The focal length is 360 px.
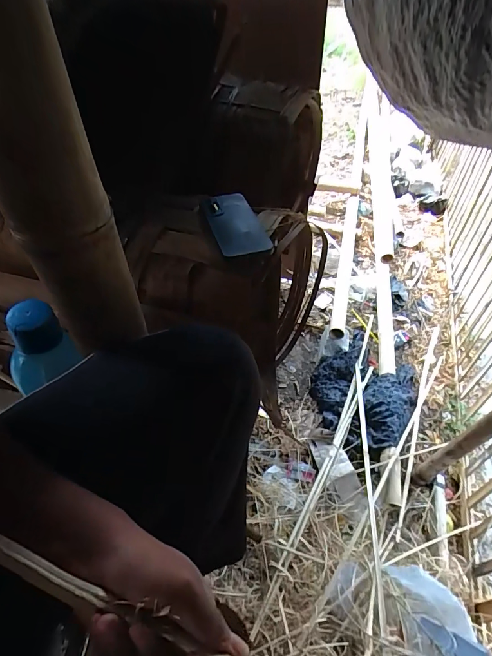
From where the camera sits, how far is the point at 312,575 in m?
1.001

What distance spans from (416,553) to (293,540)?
0.359 metres

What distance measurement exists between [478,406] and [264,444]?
32.41 inches

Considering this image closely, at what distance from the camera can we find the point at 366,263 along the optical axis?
2.324m

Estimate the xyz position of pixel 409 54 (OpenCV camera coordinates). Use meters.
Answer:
(0.468, -0.781, 1.024)

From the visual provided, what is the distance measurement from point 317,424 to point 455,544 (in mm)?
571

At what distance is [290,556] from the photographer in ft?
3.408

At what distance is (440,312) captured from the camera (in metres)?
1.978

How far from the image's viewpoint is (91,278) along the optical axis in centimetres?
34.0

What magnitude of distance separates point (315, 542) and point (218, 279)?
0.978 m

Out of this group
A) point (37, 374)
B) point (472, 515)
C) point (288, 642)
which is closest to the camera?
point (37, 374)

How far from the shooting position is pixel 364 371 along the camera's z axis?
5.190ft

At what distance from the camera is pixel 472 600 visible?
104.1 cm

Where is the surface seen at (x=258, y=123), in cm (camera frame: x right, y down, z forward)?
(2.6, -42.3, 74.1)

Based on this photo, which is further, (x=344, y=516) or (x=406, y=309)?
(x=406, y=309)

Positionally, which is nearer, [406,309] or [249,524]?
[249,524]

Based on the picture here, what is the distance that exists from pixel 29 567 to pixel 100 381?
0.663 ft

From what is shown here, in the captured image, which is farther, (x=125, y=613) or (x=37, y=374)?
(x=37, y=374)

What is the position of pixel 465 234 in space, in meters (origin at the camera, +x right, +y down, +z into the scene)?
(1.377, -0.585, 2.250)

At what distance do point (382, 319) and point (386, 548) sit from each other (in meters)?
1.131

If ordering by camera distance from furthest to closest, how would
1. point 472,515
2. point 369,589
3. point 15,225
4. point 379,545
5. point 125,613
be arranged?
point 472,515, point 379,545, point 369,589, point 15,225, point 125,613

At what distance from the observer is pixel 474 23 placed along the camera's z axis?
73.3 centimetres

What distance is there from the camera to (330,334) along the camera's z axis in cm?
158.6
